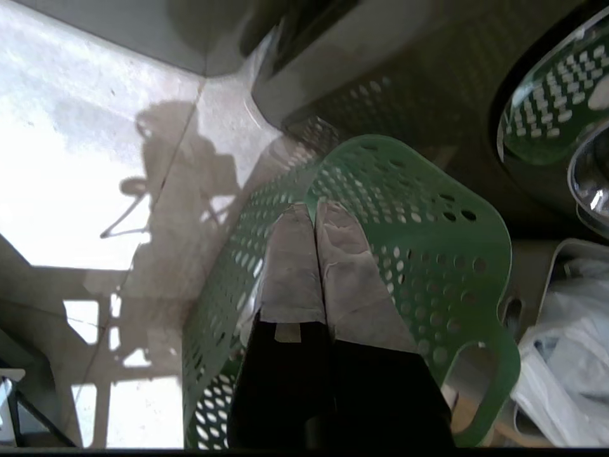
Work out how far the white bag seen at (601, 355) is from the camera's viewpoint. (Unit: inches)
18.3 in.
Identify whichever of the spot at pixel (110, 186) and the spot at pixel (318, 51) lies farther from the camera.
The spot at pixel (110, 186).
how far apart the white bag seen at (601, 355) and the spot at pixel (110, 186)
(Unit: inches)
26.2 in.
